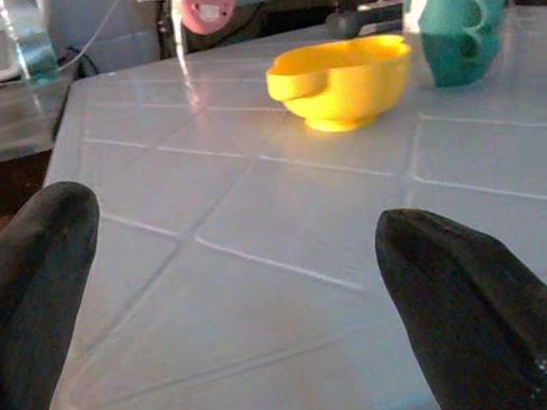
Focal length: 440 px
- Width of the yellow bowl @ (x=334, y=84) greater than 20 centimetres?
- No.
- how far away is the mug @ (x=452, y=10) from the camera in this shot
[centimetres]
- Close to 35.1 centimetres.
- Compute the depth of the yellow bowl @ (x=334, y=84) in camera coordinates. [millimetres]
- It's about 307 millimetres away.
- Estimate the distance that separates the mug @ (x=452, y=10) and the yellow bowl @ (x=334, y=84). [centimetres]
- 13.6 centimetres or so.
